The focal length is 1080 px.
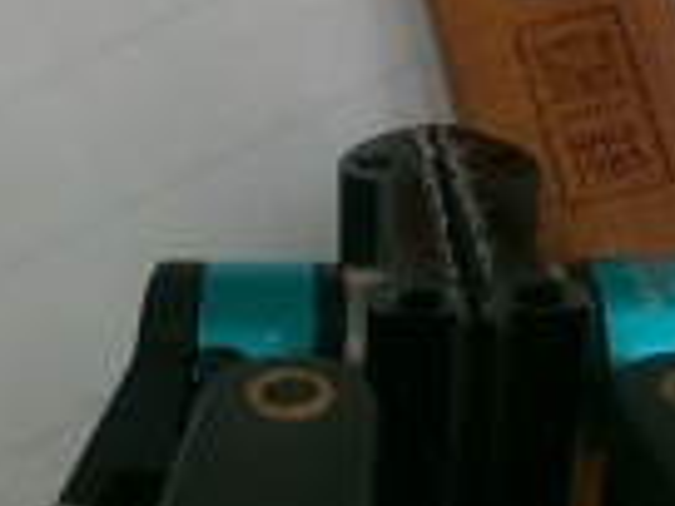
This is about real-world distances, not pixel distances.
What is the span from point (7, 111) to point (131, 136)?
1.6 cm

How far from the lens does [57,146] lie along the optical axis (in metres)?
0.123

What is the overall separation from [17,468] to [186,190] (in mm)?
34

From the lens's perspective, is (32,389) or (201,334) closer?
(201,334)

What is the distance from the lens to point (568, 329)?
0.071 metres

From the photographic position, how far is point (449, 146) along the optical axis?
9.1 centimetres

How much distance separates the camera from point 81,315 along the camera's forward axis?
11.7 cm

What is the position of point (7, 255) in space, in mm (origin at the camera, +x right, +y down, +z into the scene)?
(-37, 0, 120)

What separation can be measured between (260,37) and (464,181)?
0.046 m

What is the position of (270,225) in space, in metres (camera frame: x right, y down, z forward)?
(-0.007, -0.003, 0.117)

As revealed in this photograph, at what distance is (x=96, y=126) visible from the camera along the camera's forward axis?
0.123 m

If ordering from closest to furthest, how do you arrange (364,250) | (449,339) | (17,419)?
(449,339), (364,250), (17,419)

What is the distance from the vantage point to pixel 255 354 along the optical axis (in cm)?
7.5

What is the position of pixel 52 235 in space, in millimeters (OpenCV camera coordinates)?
(-32, -2, 120)

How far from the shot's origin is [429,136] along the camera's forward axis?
0.092 meters

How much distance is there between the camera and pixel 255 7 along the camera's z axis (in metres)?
0.124

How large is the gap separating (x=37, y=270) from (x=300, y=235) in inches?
1.17

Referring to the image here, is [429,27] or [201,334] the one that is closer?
[201,334]

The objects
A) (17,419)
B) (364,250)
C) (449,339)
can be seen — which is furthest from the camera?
(17,419)

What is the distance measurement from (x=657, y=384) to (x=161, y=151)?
0.070 metres

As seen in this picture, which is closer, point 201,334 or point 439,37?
point 201,334

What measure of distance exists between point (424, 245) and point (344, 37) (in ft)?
0.160

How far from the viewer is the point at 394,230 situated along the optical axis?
0.082 metres
